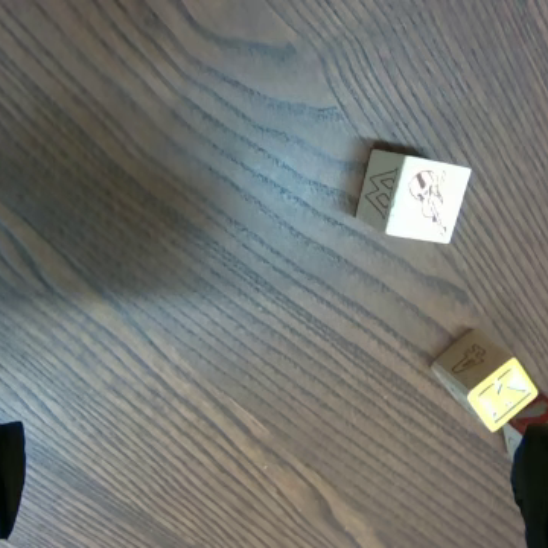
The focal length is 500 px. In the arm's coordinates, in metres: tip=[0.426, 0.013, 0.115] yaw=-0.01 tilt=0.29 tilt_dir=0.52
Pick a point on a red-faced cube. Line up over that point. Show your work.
Red-faced cube: at (544, 411)
Where the gripper would land: (175, 267)
Offset right in the picture ≈ 0.197 m
Offset up in the picture ≈ -0.092 m
Picture right, in the arm's axes = (cos(yaw), sin(yaw)) = (cos(-0.01), sin(-0.01)) = (1.000, -0.010)
Picture up, in the arm's axes = (-sin(yaw), cos(yaw)) = (0.010, 1.000)
Move = offset right × picture right + offset up × picture up = 0.197 × (1.000, -0.010) + (-0.092) × (0.010, 1.000) = (0.196, -0.094) m
Target = tip + move = (0.426, 0.013) + (0.196, -0.094) = (0.622, -0.081) m
Length of the move = √(0.196² + (-0.094)²) = 0.217 m
Lined up already (within 0.02 m)? 0.217 ≥ 0.02, so no
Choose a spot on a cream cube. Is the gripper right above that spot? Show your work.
Cream cube: at (411, 197)
Where the gripper would land: (175, 267)
Offset right in the picture ≈ 0.088 m
Offset up in the picture ≈ 0.032 m
Picture right, in the arm's axes = (cos(yaw), sin(yaw)) = (cos(-0.01), sin(-0.01)) = (1.000, -0.010)
Picture up, in the arm's axes = (-sin(yaw), cos(yaw)) = (0.010, 1.000)
Move = offset right × picture right + offset up × picture up = 0.088 × (1.000, -0.010) + 0.032 × (0.010, 1.000) = (0.088, 0.031) m
Target = tip + move = (0.426, 0.013) + (0.088, 0.031) = (0.514, 0.044) m
Length of the move = √(0.088² + 0.031²) = 0.093 m
Lined up (within 0.02 m)? 0.093 ≥ 0.02, so no
